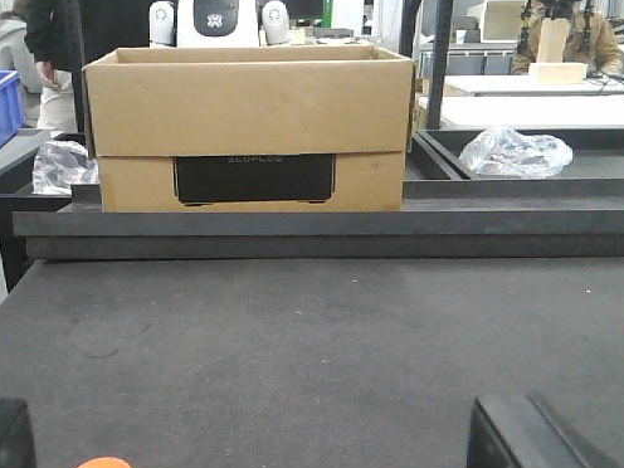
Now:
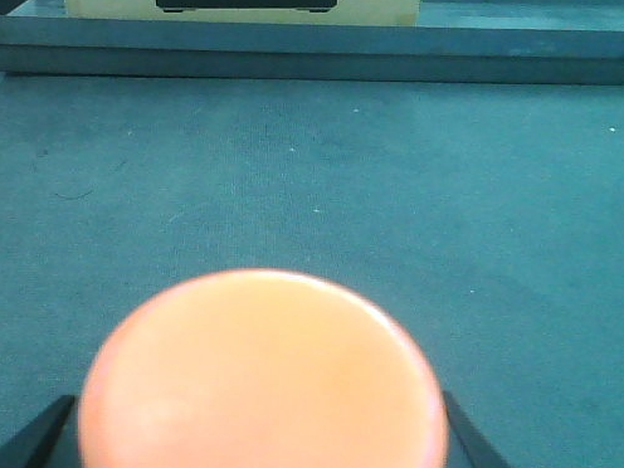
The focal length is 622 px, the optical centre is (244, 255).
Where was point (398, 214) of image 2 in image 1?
[399, 363]
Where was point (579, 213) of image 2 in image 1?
[567, 359]
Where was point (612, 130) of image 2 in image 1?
[588, 292]
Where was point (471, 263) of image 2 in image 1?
[471, 403]
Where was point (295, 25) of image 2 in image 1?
[296, 213]
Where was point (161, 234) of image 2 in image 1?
[181, 384]
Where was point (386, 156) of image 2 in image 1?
[385, 316]
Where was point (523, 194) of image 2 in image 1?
[514, 345]
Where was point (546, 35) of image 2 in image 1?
[515, 216]
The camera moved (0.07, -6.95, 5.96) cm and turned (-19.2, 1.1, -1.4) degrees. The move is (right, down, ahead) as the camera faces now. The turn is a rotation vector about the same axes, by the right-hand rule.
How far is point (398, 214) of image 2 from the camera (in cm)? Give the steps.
Match in image 1: (399, 363)
Lens distortion: small
Without the rotation = (399, 363) rotated by (19.2, -1.1, 1.4) degrees = (386, 156)
Disparity in y = 156 - 214 = -58 px
Pixels from centre = 156 - 255 = -99 px
Depth = (focal length * move down - pixels from centre * move ahead) / disparity = (622 * (-6.95) - (-99) * 5.96) / (-58) = (-4322.9 - (-590.04)) / (-58) = -3732.86 / (-58) = 64.4 cm
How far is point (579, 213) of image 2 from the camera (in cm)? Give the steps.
Match in image 1: (567, 359)
Lens distortion: small
Without the rotation = (567, 359) rotated by (19.2, -1.1, 1.4) degrees = (551, 156)
Disparity in y = 156 - 213 = -57 px
Pixels from centre = 156 - 255 = -99 px
Depth = (focal length * move down - pixels from centre * move ahead) / disparity = (622 * (-6.95) - (-99) * 5.96) / (-57) = (-4322.9 - (-590.04)) / (-57) = -3732.86 / (-57) = 65.5 cm
